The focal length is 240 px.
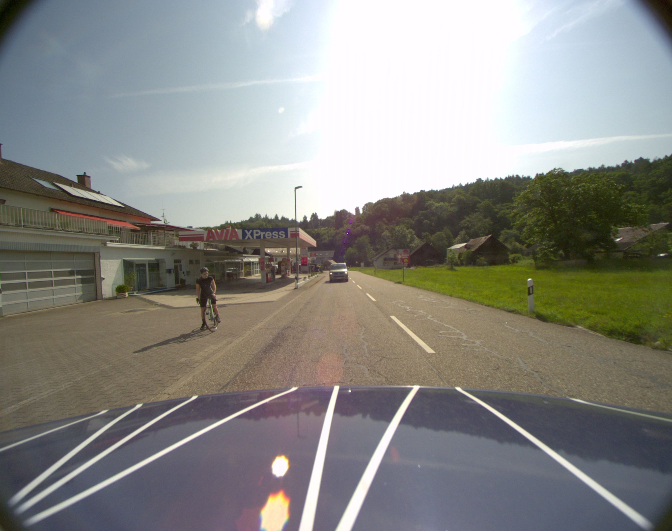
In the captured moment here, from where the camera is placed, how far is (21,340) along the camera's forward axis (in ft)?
24.1

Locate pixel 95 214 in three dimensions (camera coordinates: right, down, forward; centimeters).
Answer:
(-2153, -474, 2096)

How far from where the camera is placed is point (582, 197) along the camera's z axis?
120 feet

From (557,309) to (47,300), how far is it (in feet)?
77.1

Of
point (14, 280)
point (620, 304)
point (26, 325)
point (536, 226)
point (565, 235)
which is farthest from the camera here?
point (536, 226)

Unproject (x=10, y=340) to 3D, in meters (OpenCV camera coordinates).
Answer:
(-10.25, 2.26, 7.40)

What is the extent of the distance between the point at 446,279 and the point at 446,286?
5.59 metres

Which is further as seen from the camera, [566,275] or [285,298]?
[566,275]

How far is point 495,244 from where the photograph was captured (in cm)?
5390

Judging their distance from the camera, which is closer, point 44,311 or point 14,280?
point 14,280

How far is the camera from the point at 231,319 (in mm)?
8376

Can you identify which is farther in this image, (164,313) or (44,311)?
(44,311)

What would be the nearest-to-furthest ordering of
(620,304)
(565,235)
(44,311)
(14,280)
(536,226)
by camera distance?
(620,304), (14,280), (44,311), (565,235), (536,226)

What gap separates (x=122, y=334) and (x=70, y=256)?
10.9 meters

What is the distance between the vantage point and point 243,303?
1232 centimetres

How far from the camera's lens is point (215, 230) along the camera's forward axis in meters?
21.2

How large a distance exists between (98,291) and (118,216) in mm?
12396

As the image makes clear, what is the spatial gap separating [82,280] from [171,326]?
447 inches

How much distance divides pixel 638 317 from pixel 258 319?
11.2 metres

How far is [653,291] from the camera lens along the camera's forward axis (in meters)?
12.0

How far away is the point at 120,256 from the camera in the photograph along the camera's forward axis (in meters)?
16.3

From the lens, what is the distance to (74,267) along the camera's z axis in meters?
13.7

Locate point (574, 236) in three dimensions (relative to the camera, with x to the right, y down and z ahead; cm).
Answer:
(3461, -465, 3450)
